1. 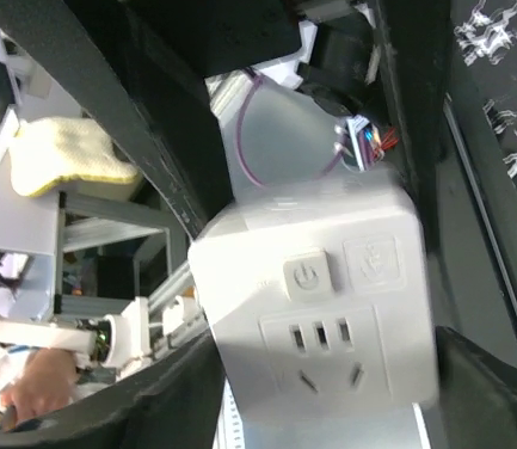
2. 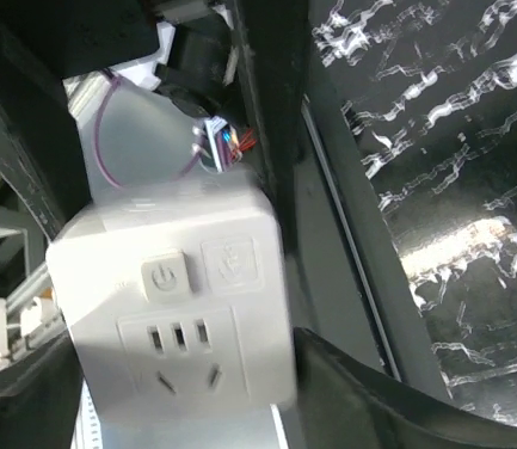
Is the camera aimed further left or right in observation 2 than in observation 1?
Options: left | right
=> right
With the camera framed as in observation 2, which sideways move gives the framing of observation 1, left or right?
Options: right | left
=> left
